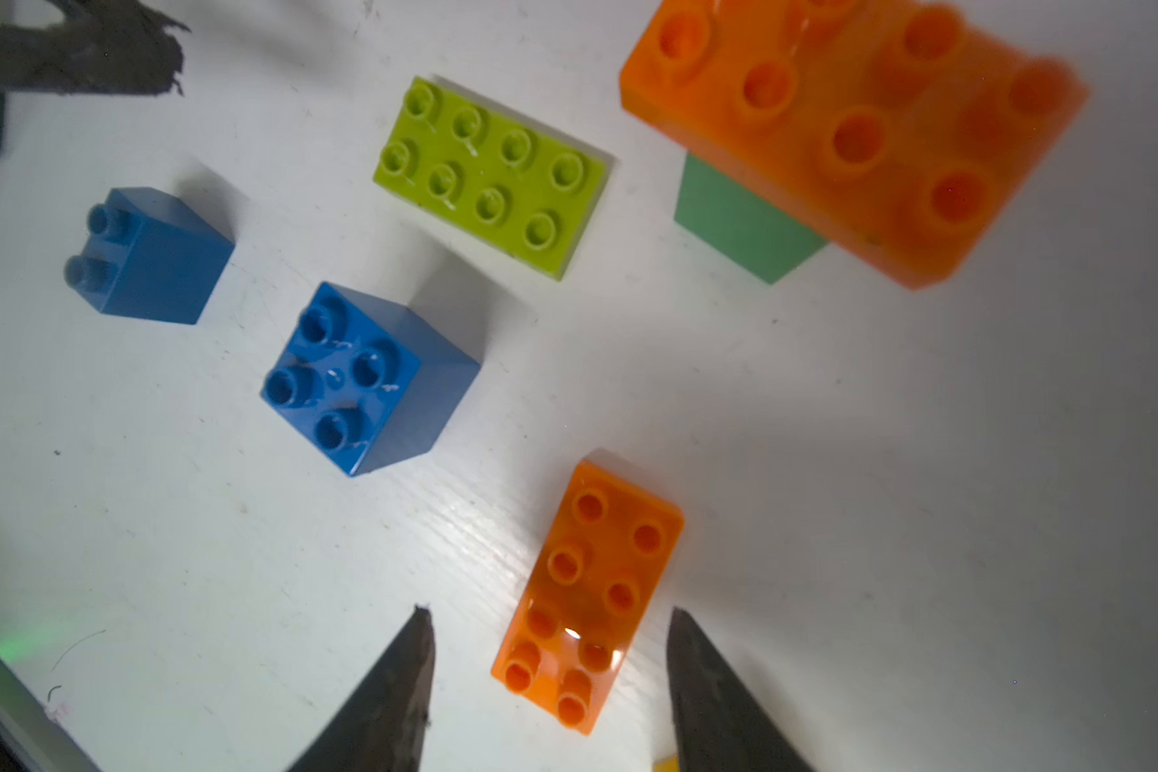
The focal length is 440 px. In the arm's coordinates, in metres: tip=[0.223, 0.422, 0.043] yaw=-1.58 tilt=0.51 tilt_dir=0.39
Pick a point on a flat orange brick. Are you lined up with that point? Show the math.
Flat orange brick: pixel (588, 596)
Where the gripper would land: (561, 589)
Offset right in the picture ≈ 0.007 m
Offset up in the picture ≈ -0.001 m
Picture right, in the arm's axes = (cos(yaw), sin(yaw)) = (cos(-1.58), sin(-1.58)) = (-0.009, -1.000)
Picture up, in the arm's axes = (-sin(yaw), cos(yaw)) = (1.000, -0.009)
Move = offset right * picture right + offset up * picture up = 0.007 * (-0.009, -1.000) + (-0.001) * (1.000, -0.009) = (-0.001, -0.007) m
Goal = tip + move = (0.223, 0.422) + (-0.001, -0.007) = (0.222, 0.415) m
Length of the move = sqrt((-0.001)^2 + (-0.007)^2) = 0.007 m
Lined up (within 0.02 m)? 0.007 < 0.02, so yes
